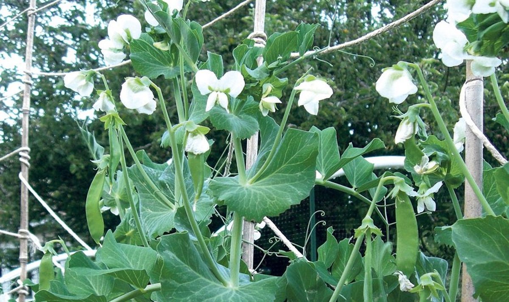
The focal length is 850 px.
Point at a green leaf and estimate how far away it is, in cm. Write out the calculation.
Pixel: (273, 179)
Opposite edges: (229, 209), (317, 150)
Apparent size = √((317 − 229)² + (209 − 150)²) = 106 px
True size ≈ 8.3 cm
Distance from the camera = focal length × true size ÷ apparent size = 850 × 8.3 ÷ 106 = 66.6 cm
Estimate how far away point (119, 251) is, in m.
0.68
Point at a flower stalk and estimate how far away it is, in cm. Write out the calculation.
Pixel: (452, 142)
Opposite edges: (410, 63), (488, 214)
Apparent size = √((488 − 410)² + (214 − 63)²) = 170 px
True size ≈ 12.5 cm
Distance from the camera = focal length × true size ÷ apparent size = 850 × 12.5 ÷ 170 = 62.5 cm
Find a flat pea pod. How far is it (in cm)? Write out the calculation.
Pixel: (406, 235)
Opposite edges: (404, 193), (408, 276)
Apparent size = √((408 − 404)² + (276 − 193)²) = 83 px
True size ≈ 6.2 cm
Distance from the camera = focal length × true size ÷ apparent size = 850 × 6.2 ÷ 83 = 63.5 cm
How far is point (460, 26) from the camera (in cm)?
57.4
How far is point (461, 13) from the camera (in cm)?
56.3
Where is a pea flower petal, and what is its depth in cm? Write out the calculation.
Pixel: (219, 87)
Opposite edges: (196, 86), (243, 88)
Apparent size = √((243 − 196)² + (88 − 86)²) = 47 px
True size ≈ 3.6 cm
Distance from the camera = focal length × true size ÷ apparent size = 850 × 3.6 ÷ 47 = 65.1 cm
